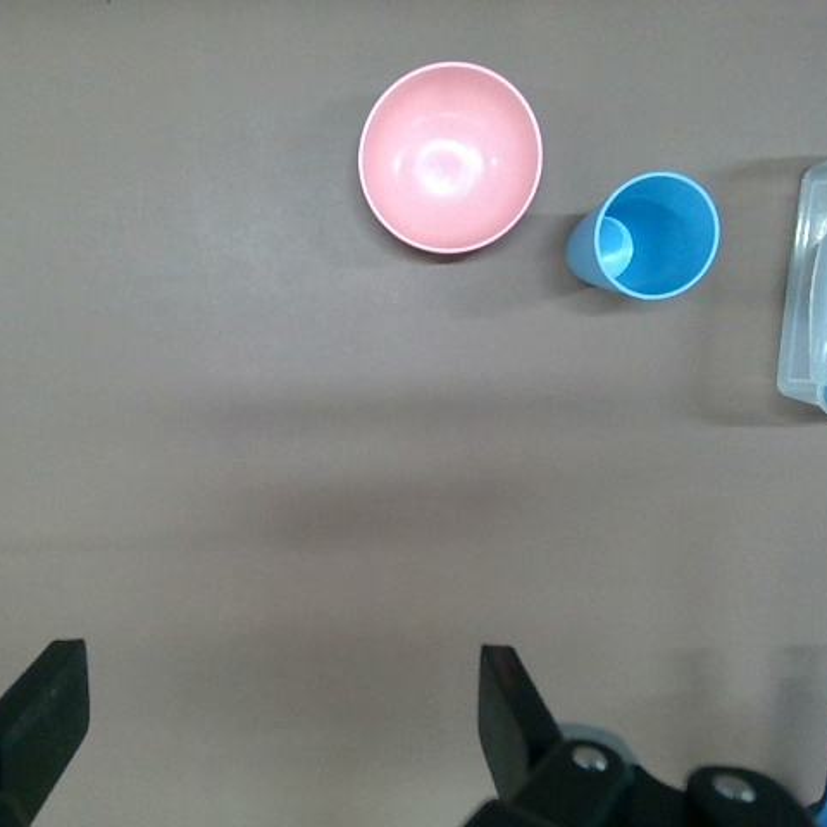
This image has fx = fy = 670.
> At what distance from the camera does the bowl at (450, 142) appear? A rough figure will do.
From the viewpoint of this photo, the bowl at (450, 142) is 51 centimeters away.
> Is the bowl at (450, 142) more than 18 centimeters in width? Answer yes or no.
No.
